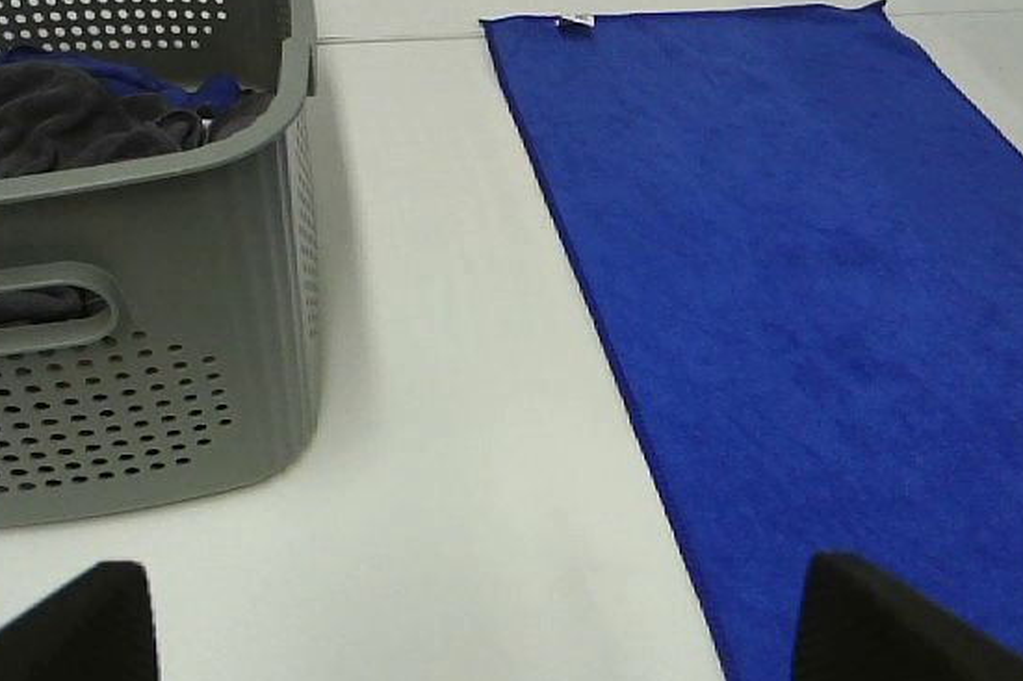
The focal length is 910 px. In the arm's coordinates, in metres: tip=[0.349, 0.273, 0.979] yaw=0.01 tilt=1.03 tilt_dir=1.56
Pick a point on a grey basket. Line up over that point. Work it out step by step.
Grey basket: at (108, 368)
Where the gripper would land: below the picture
Offset right in the picture ≈ -0.124 m
Offset up in the picture ≈ 0.161 m
Picture right, in the arm's axes = (cos(yaw), sin(yaw)) = (cos(0.01), sin(0.01)) = (1.000, 0.010)
Picture up, in the arm's axes = (-sin(yaw), cos(yaw)) = (-0.010, 1.000)
Move = offset right · picture right + offset up · picture up = -0.124 · (1.000, 0.010) + 0.161 · (-0.010, 1.000) = (-0.126, 0.160) m
New position = tip + move = (0.349, 0.273) + (-0.126, 0.160) = (0.223, 0.433) m
Distance to move = √((-0.126)² + 0.160²) = 0.204 m
Lined up already (within 0.02 m)? 0.204 ≥ 0.02, so no
